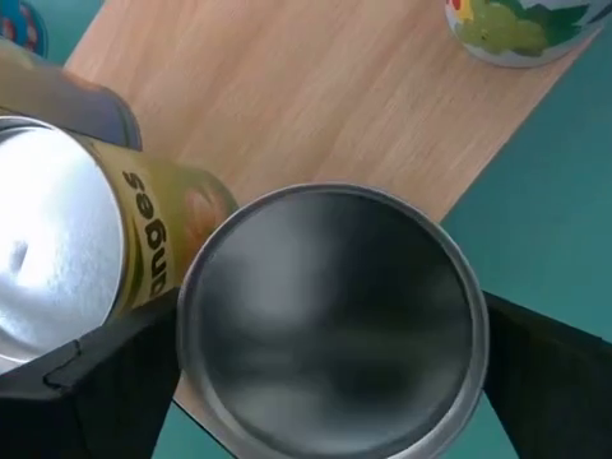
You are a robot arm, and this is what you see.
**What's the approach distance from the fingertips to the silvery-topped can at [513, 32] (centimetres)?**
6.3 cm

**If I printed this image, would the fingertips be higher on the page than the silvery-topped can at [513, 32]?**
no

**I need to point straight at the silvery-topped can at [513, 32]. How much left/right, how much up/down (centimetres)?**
6.8 cm to the right, 7.3 cm up

